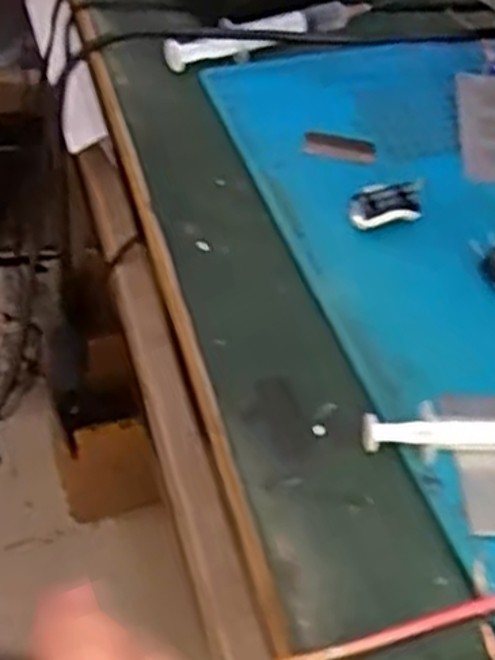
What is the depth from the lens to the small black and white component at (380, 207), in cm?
50.2
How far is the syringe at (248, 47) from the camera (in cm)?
59.8
